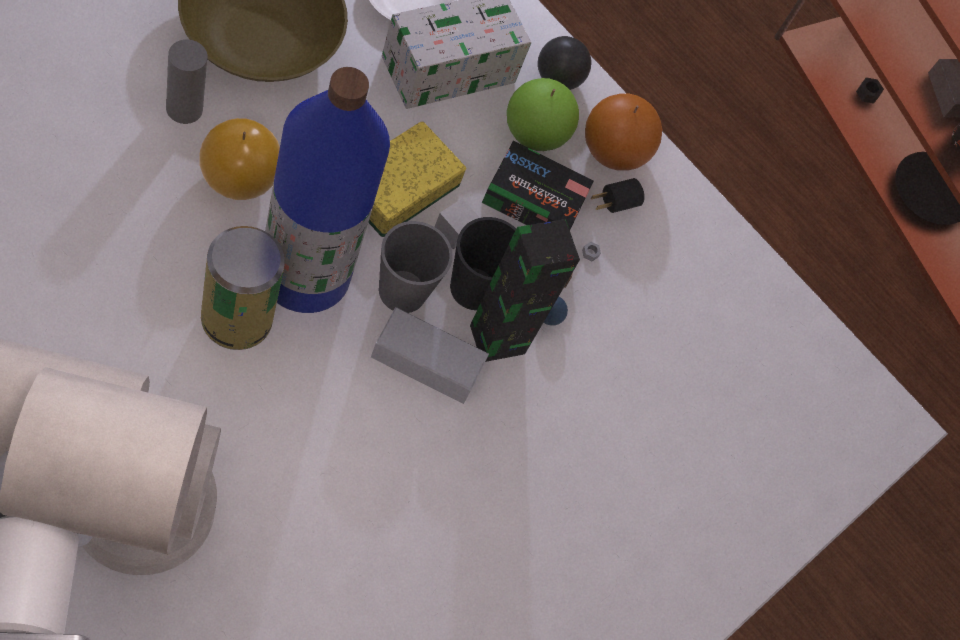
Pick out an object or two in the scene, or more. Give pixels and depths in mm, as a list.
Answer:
- nut (594, 249): 1460 mm
- bowl (266, 34): 1488 mm

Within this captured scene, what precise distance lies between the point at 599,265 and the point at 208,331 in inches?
15.69

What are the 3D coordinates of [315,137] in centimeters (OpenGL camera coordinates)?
(-13.0, 14.4, -114.0)

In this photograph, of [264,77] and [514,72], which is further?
[514,72]

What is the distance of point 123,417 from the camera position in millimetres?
853

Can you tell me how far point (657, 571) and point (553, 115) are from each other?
0.460 m

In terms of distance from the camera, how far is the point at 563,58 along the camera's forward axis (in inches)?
58.91

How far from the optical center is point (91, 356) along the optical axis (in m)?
1.297

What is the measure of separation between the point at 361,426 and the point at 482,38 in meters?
0.420

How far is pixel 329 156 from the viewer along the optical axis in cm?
114.4

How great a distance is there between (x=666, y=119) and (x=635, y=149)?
1.040m

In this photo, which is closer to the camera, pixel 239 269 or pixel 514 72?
pixel 239 269

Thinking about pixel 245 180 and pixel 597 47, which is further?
pixel 597 47

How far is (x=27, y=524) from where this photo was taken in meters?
0.862

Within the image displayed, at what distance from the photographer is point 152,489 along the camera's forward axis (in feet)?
2.765

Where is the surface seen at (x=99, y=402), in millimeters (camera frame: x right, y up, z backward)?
(-225, -49, -857)

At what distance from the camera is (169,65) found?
1.356 m

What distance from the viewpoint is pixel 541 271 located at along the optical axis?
1224 mm
